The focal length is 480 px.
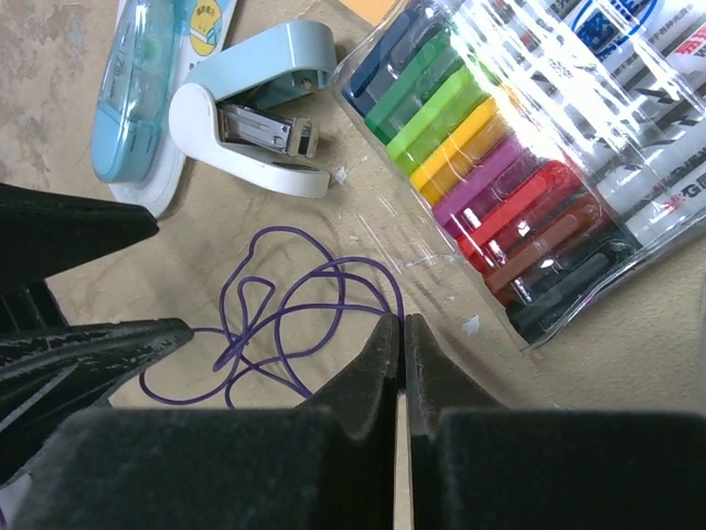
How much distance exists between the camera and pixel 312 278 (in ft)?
0.626

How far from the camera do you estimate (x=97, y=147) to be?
0.767 feet

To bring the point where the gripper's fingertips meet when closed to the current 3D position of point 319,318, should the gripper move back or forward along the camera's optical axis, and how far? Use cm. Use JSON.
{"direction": "forward", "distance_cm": 4.3}

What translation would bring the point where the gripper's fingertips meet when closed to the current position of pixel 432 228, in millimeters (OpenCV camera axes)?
(11, -30, 7)

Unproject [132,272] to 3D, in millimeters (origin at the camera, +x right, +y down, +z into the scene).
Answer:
(-117, 4, 270)

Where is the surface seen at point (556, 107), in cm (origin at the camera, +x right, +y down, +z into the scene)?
(5.1, -4.0, 11.6)

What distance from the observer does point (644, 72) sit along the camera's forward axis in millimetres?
103

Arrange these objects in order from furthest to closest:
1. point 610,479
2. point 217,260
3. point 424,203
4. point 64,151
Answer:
1. point 64,151
2. point 217,260
3. point 424,203
4. point 610,479

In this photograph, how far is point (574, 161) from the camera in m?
0.115

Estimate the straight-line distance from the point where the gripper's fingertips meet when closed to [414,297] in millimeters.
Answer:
17

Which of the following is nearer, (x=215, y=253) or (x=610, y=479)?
(x=610, y=479)

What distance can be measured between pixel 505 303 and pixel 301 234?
91 mm

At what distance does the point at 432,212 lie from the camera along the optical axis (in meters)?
0.140

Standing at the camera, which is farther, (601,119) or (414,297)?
(414,297)

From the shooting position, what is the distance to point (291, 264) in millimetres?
197

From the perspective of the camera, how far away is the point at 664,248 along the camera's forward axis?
10.6cm

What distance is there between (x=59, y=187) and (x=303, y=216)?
198 mm

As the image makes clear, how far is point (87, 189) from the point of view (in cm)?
28.6

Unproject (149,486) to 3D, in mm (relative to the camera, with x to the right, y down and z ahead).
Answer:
(-13, 14, 32)

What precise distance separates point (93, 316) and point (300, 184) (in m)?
0.208

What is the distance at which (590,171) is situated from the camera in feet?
0.370

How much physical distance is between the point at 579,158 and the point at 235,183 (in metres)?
0.143

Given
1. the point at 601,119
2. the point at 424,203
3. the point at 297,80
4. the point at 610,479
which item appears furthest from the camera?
the point at 297,80

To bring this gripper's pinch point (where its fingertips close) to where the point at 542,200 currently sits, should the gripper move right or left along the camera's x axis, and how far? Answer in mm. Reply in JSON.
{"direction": "right", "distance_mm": 33}

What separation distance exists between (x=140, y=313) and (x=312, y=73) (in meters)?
0.174

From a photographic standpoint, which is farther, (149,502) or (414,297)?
(414,297)
